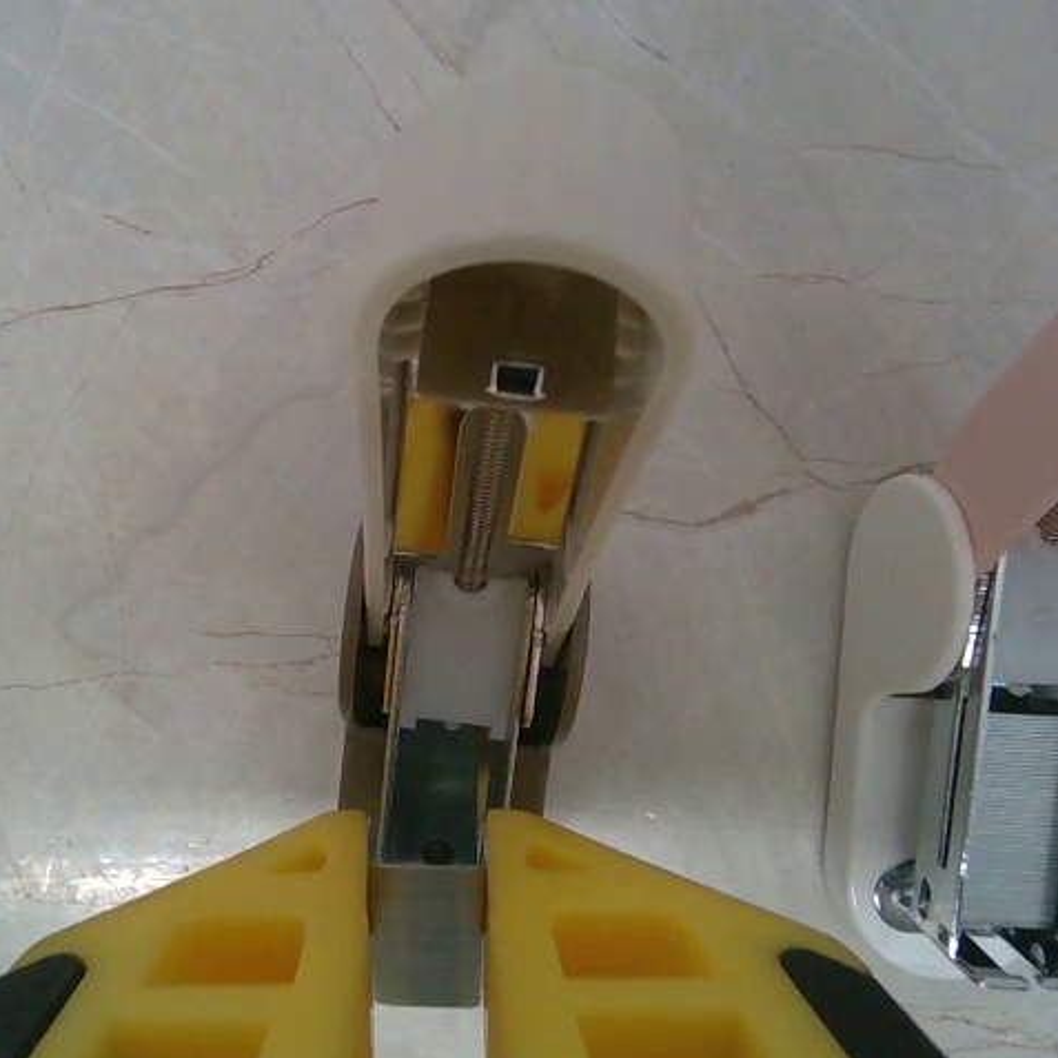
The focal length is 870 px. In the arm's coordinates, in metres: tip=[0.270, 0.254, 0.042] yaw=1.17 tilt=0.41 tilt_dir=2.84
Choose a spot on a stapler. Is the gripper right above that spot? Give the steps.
Stapler: at (520, 134)
Where the gripper would land: (422, 863)
Error right in the picture ~ 0.007 m
Error up in the picture ~ 0.061 m
Picture right, in the arm's axes = (cos(yaw), sin(yaw)) = (cos(1.17), sin(1.17)) = (0.390, 0.921)
Picture up, in the arm's axes = (-sin(yaw), cos(yaw)) = (-0.921, 0.390)
Move = error right * picture right + error up * picture up = 0.007 * (0.390, 0.921) + 0.061 * (-0.921, 0.390) = (-0.053, 0.030) m
New position = tip + move = (0.270, 0.254) + (-0.053, 0.030) = (0.217, 0.284) m
Distance to move = sqrt((-0.053)**2 + 0.030**2) = 0.061 m
Lined up (within 0.02 m)? 0.061 >= 0.02, so no
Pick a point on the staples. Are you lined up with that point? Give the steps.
Staples: at (1023, 766)
Where the gripper would land: (422, 863)
Error right in the picture ~ 0.069 m
Error up in the picture ~ 0.007 m
Picture right, in the arm's axes = (cos(yaw), sin(yaw)) = (cos(1.17), sin(1.17)) = (0.390, 0.921)
Picture up, in the arm's axes = (-sin(yaw), cos(yaw)) = (-0.921, 0.390)
Move = error right * picture right + error up * picture up = 0.069 * (0.390, 0.921) + 0.007 * (-0.921, 0.390) = (0.020, 0.066) m
New position = tip + move = (0.270, 0.254) + (0.020, 0.066) = (0.290, 0.320) m
Distance to move = sqrt(0.020**2 + 0.066**2) = 0.069 m
Lined up (within 0.02 m)? 0.069 >= 0.02, so no
